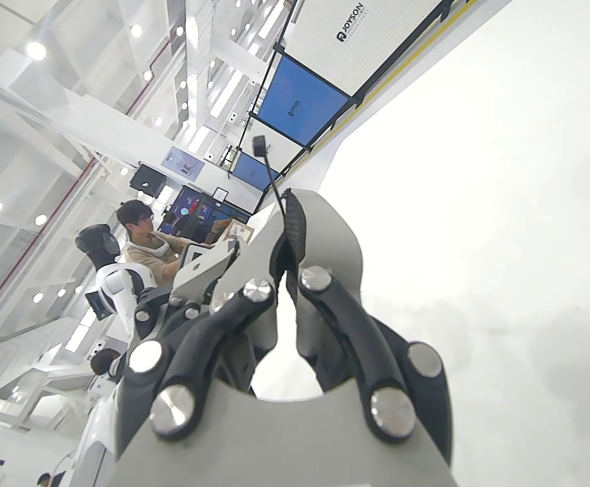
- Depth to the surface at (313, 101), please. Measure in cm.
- I'd say 274.7 cm.
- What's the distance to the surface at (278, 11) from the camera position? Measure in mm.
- It's roughly 5002 mm from the lens.
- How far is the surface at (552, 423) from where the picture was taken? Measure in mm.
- 147 mm, roughly.
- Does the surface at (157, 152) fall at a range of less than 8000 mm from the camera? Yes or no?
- Yes.
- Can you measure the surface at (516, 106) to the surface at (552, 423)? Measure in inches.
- Looks like 9.7 in.
